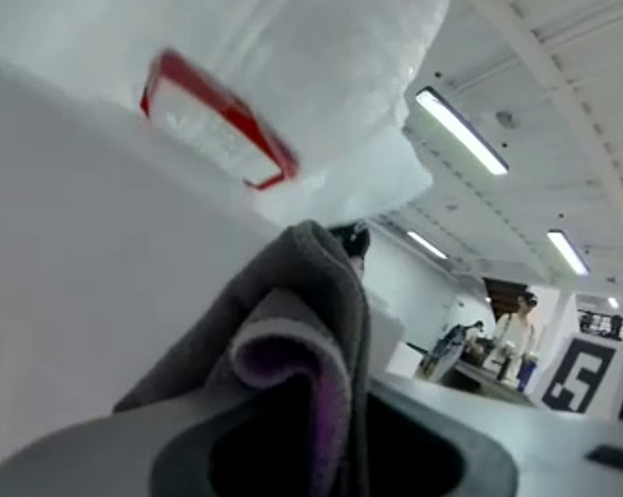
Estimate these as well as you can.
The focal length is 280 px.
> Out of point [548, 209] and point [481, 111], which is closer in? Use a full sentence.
Between point [481, 111] and point [548, 209], the nearer to the camera turns out to be point [481, 111].
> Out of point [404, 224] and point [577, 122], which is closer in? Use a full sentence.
Between point [577, 122] and point [404, 224], the nearer to the camera turns out to be point [577, 122].
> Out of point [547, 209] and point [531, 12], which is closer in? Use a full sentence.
Between point [531, 12] and point [547, 209], the nearer to the camera turns out to be point [531, 12].
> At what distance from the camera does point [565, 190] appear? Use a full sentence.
From the look of it, point [565, 190] is 2.46 m from the camera.
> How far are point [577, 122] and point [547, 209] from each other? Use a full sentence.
Point [547, 209] lies at a distance from point [577, 122] of about 1.75 m.
